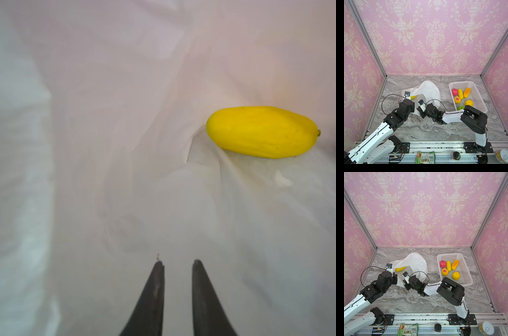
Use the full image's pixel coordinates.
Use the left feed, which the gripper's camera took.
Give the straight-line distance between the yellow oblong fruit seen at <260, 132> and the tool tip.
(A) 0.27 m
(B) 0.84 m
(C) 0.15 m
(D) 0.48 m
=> C
